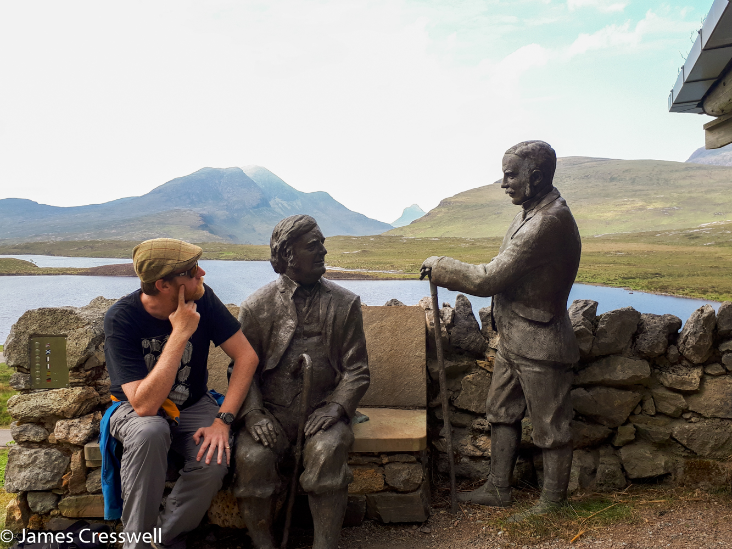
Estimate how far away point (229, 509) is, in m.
2.701
